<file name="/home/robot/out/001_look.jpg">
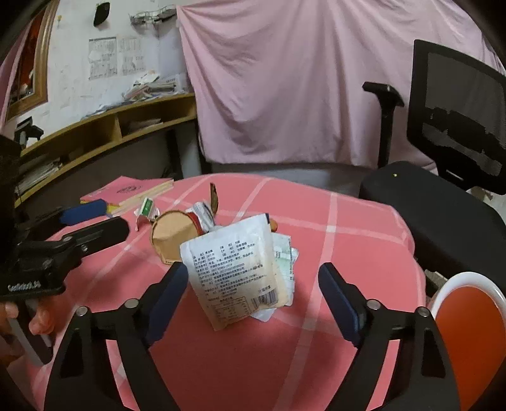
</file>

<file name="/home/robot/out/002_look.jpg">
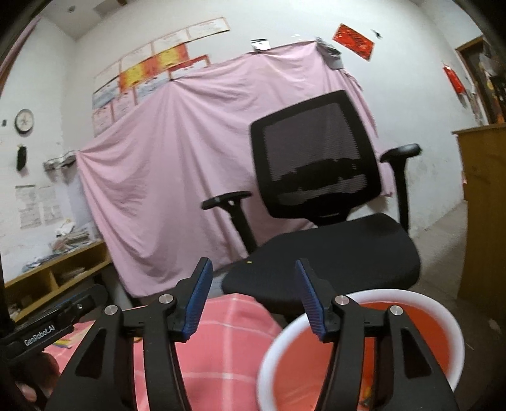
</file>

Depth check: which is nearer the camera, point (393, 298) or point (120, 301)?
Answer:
It's point (393, 298).
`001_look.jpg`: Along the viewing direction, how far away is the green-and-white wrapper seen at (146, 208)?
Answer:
I'd say 22.2 cm.
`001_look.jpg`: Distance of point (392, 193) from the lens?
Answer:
Estimated at 30.3 cm.
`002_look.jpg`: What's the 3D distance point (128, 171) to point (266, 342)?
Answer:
I'd say 113.9 cm.
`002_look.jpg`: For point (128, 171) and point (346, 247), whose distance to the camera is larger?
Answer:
That's point (128, 171).
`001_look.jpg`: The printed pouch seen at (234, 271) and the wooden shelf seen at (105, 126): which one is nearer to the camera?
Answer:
The printed pouch is closer.
